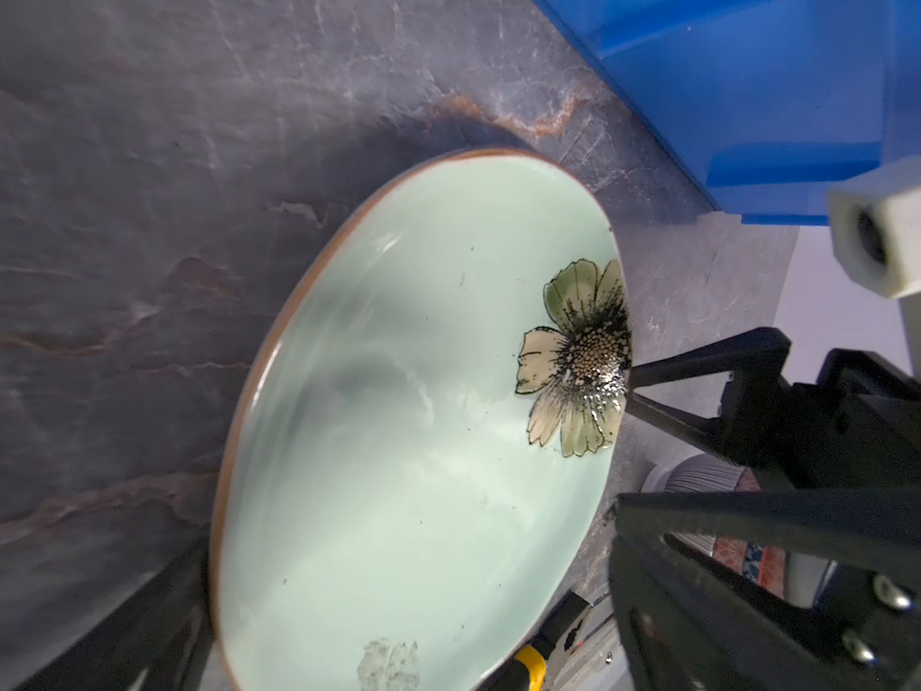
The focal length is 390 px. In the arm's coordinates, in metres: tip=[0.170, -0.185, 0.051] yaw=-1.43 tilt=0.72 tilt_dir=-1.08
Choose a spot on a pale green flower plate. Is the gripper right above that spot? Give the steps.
Pale green flower plate: at (387, 448)
Spot straight below the gripper: (336, 497)
Offset right in the picture ~ 0.020 m
Offset up in the picture ~ 0.008 m
Picture right, in the arm's axes = (cos(yaw), sin(yaw)) = (cos(-1.43), sin(-1.43)) = (0.140, -0.990)
Picture up, in the arm's axes = (-sin(yaw), cos(yaw)) = (0.990, 0.140)
Move = offset right * picture right + offset up * picture up = 0.020 * (0.140, -0.990) + 0.008 * (0.990, 0.140) = (0.011, -0.019) m
Goal = tip + move = (0.170, -0.185) + (0.011, -0.019) = (0.181, -0.204) m
Length of the move = sqrt(0.011**2 + (-0.019)**2) = 0.022 m
Lined up (within 0.02 m)? 0.022 >= 0.02, so no
